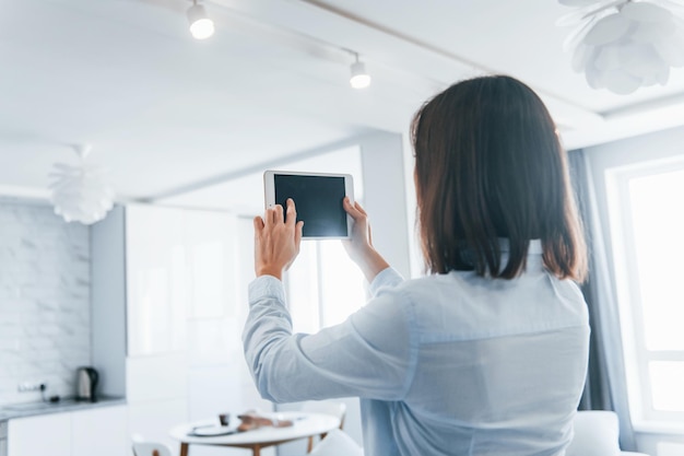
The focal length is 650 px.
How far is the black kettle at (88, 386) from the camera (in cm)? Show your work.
Edges: (87, 366), (85, 400)
True size ≈ 27.3 cm
Apparent size = √((87 − 85)² + (400 − 366)²) = 34 px
Distance = focal length × true size / apparent size = 650 × 27.3 / 34 = 521.9 cm
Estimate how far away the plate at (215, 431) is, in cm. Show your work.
Edges: (187, 433), (237, 428)
True size ≈ 30.8 cm
Apparent size = √((237 − 187)² + (433 − 428)²) = 50 px
Distance = focal length × true size / apparent size = 650 × 30.8 / 50 = 400.4 cm
